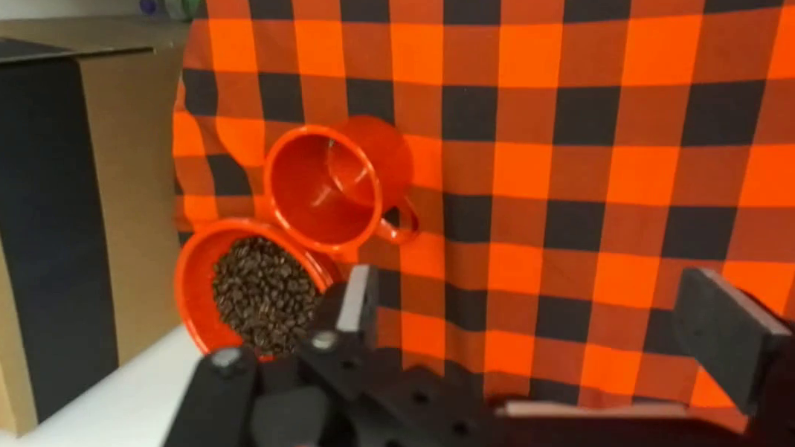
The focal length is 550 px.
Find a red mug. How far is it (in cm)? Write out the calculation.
Location: (384, 156)
Edges: (268, 196), (412, 174)
Size in pixels = sqrt((412 - 268)**2 + (196 - 174)**2) = 146 px
Real size ~ 10.6 cm
Depth = focal length * real size / size in pixels = 550 * 10.6 / 146 = 39.9 cm
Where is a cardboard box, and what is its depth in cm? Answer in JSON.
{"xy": [131, 201], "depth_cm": 61.0}
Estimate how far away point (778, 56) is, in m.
0.320
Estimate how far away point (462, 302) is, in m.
0.456
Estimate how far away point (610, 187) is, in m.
0.382
